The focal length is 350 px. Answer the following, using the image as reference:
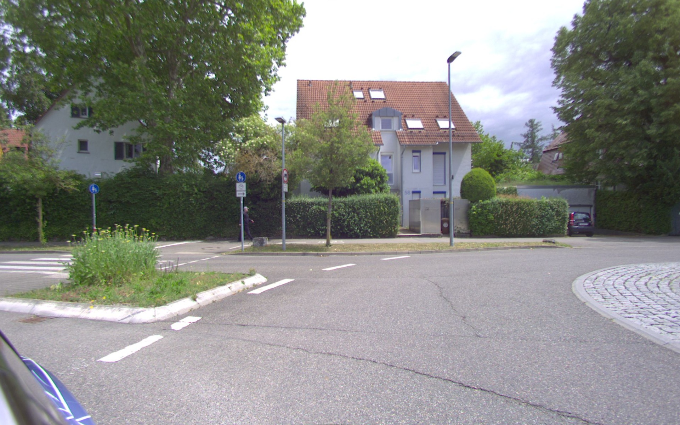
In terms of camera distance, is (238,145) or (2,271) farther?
(238,145)

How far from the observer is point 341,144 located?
1359 centimetres

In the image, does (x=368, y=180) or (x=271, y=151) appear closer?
(x=271, y=151)

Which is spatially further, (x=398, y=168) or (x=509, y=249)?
(x=398, y=168)

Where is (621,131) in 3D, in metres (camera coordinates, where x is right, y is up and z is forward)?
(17.42, 4.73, 21.44)

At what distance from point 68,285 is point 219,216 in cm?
1146

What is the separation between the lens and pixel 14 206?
17448 millimetres

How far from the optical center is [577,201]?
2579 cm

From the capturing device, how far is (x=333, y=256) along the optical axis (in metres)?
13.2

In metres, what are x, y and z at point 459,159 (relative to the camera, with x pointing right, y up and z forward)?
(8.91, 3.57, 25.13)

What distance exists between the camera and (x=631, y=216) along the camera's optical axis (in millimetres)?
22964

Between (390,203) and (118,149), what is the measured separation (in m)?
21.0

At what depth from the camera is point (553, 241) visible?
55.2 ft

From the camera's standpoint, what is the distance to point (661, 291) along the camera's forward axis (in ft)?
20.9

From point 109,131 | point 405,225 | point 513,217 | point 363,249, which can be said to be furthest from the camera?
point 109,131

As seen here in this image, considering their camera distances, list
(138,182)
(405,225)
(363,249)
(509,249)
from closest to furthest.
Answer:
(363,249), (509,249), (138,182), (405,225)

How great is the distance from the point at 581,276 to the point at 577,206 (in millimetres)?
21403

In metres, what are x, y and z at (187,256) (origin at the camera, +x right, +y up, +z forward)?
(-5.57, -1.68, 13.37)

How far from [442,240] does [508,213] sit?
4175 mm

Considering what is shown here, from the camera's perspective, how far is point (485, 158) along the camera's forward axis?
3982 cm

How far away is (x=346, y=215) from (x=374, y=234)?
6.37 feet

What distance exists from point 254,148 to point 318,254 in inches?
289

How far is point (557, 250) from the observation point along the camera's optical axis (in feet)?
51.0
